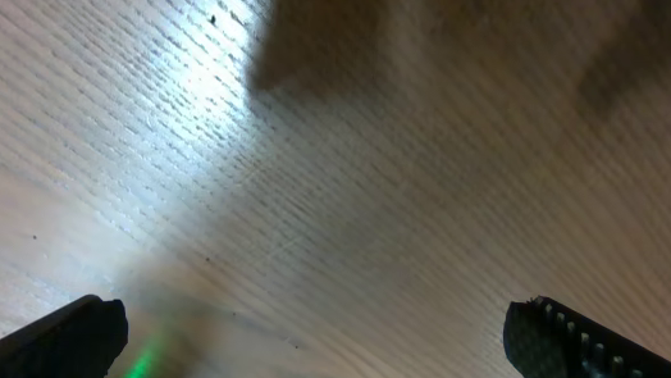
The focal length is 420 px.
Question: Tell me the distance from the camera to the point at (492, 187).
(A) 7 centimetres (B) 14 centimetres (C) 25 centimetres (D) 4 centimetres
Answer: (B) 14 centimetres

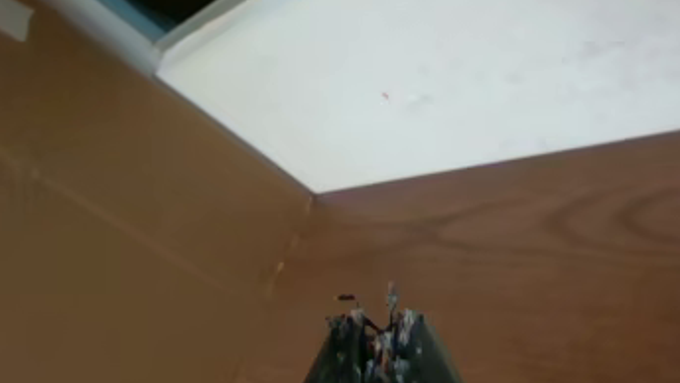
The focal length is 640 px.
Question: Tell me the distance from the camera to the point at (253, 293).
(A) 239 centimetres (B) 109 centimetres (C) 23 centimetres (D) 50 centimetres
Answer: (B) 109 centimetres

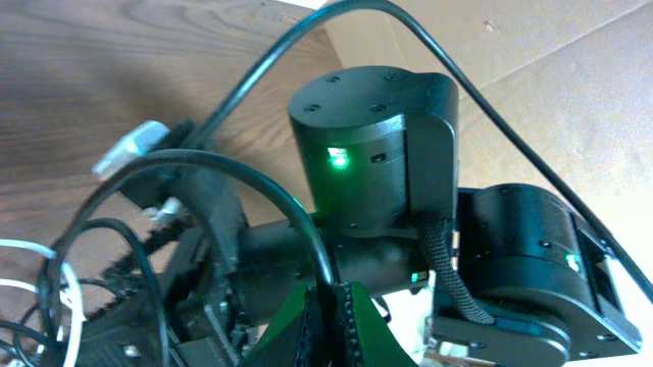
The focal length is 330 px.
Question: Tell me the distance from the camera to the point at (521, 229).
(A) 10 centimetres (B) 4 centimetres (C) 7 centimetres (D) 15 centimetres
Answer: (D) 15 centimetres

